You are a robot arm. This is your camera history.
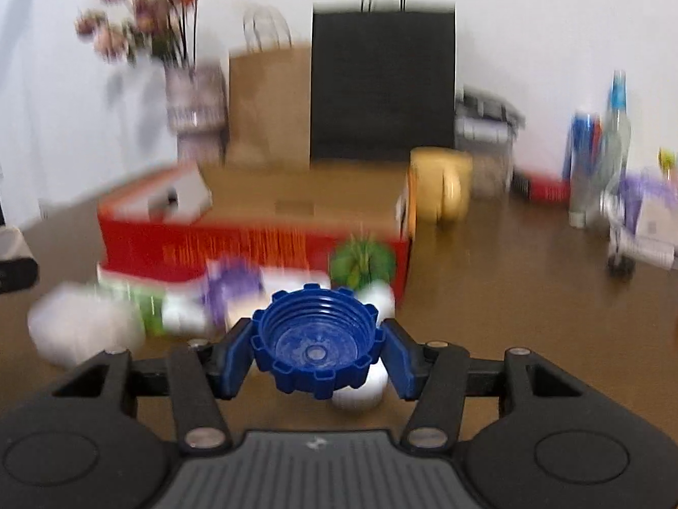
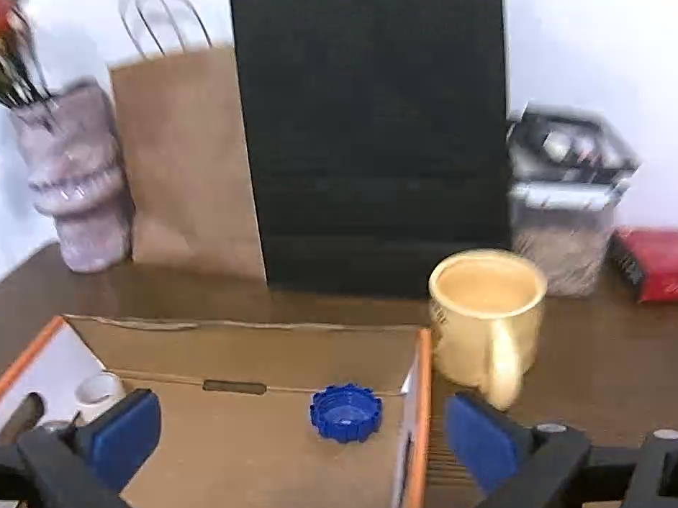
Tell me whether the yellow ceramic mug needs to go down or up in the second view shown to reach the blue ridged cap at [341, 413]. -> Down.
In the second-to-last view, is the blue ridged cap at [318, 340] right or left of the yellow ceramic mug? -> Left.
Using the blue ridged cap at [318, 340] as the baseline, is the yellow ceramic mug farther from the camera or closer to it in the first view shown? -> Farther.
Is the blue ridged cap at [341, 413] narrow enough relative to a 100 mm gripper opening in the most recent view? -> Yes.
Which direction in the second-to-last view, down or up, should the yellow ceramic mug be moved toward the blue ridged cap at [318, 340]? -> Down.
